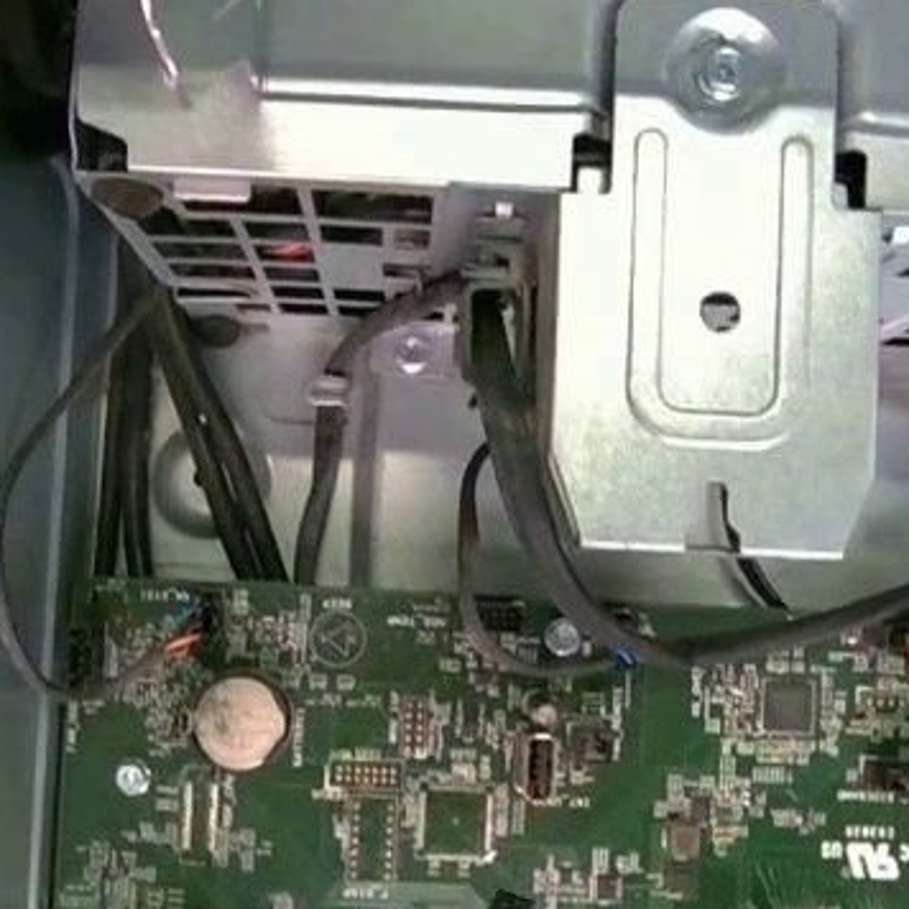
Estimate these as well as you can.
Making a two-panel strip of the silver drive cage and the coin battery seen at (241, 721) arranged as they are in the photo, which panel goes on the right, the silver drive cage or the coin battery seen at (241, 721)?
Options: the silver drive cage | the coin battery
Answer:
the silver drive cage
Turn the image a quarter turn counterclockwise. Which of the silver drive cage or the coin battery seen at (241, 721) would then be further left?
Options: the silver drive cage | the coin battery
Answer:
the silver drive cage
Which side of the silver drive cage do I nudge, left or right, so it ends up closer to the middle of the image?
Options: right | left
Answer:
right
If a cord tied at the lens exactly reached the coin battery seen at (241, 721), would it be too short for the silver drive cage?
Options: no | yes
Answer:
no
